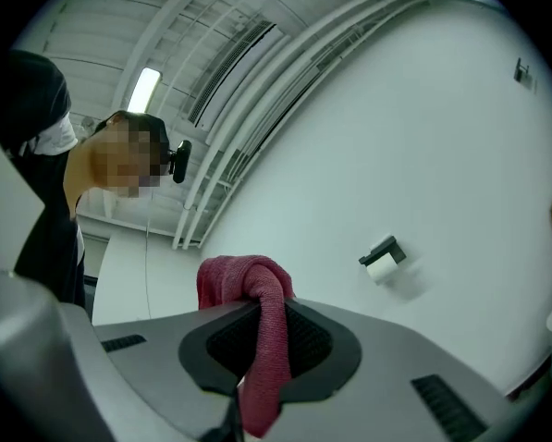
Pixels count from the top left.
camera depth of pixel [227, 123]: 1.1 metres
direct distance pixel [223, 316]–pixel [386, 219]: 0.7 metres
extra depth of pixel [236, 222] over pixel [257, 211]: 0.3 metres
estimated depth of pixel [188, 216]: 1.9 metres
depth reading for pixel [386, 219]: 0.5 metres
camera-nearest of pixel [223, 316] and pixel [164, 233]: pixel [223, 316]
